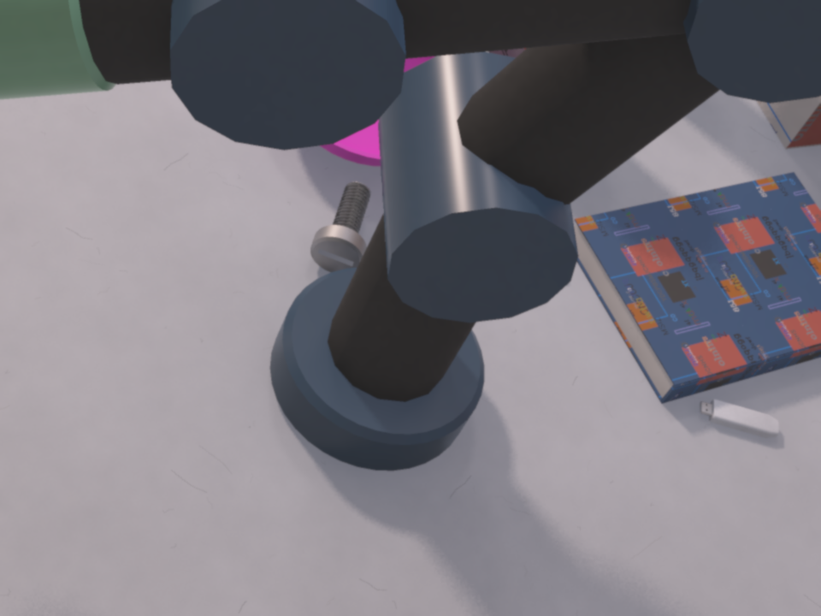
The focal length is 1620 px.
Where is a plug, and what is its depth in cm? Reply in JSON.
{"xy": [740, 418], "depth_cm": 93.5}
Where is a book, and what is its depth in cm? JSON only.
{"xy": [711, 282], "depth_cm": 97.3}
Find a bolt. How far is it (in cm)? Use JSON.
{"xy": [344, 232], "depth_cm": 89.2}
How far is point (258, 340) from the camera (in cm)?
87.0
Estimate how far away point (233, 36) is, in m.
0.563
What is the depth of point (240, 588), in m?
0.783
